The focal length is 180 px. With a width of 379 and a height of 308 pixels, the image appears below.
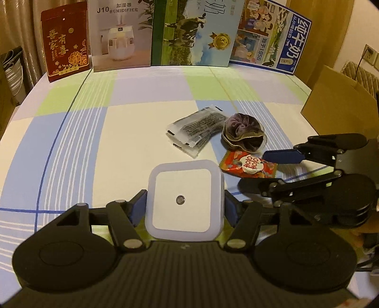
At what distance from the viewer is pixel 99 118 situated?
0.238 metres

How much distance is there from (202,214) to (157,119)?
17.1 centimetres

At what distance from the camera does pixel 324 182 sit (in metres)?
0.112

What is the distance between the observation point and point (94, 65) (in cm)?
31.9

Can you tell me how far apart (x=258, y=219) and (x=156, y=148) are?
0.161 m

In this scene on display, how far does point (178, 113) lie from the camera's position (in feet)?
0.875

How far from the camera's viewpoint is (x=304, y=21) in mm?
342

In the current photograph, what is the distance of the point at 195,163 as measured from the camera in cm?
13.5

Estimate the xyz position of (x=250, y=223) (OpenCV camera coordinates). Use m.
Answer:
(0.031, 0.034, 0.075)

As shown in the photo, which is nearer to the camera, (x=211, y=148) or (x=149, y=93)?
(x=211, y=148)

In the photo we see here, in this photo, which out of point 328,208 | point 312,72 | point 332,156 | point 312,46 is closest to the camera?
point 328,208

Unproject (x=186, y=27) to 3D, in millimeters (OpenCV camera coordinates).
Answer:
(3, -266, 316)

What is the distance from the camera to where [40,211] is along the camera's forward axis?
13.6 cm

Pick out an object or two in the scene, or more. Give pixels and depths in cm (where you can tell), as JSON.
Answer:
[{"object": "white square night light", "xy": [183, 200], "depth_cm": 12.5}, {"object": "checked tablecloth", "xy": [132, 132], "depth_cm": 22.8}, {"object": "cardboard box", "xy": [341, 101]}, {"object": "green milk carton box", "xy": [196, 33], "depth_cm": 33.2}, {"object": "red candy packet", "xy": [248, 164], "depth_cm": 19.6}, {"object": "red gift bag", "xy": [65, 40], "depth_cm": 25.2}]

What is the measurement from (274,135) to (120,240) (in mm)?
275

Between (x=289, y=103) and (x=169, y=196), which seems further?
(x=289, y=103)

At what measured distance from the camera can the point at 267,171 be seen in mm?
191

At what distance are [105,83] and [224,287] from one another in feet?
1.169
